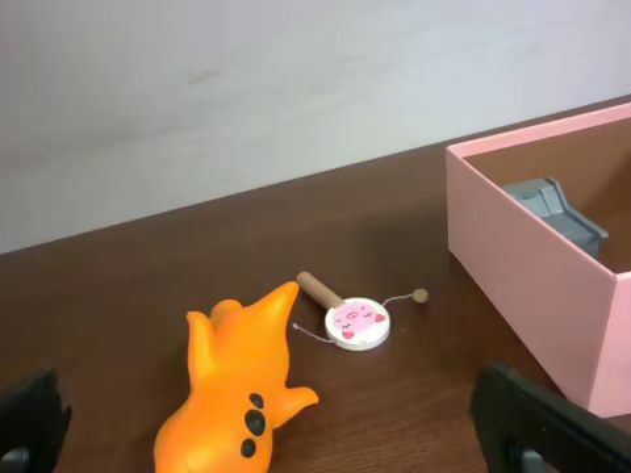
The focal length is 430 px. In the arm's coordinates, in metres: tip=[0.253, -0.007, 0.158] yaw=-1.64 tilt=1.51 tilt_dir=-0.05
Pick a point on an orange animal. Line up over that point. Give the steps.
Orange animal: pixel (214, 435)
Where the gripper would land: below the image
Error right in the image ≈ -0.054 m
Error up in the image ≈ 0.068 m
Image right, in the arm's axes = (cos(yaw), sin(yaw)) = (cos(-1.64), sin(-1.64)) = (-0.069, -0.998)
Image up, in the arm's axes = (-sin(yaw), cos(yaw)) = (0.998, -0.069)
Move = error right × image right + error up × image up = -0.054 × (-0.069, -0.998) + 0.068 × (0.998, -0.069) = (0.072, 0.049) m
Goal = tip + move = (0.253, -0.007) + (0.072, 0.049) = (0.325, 0.042) m
Distance to move = √(0.072² + 0.049²) = 0.087 m
Lined up before the move (within 0.02 m)? 0.087 ≥ 0.02, so no
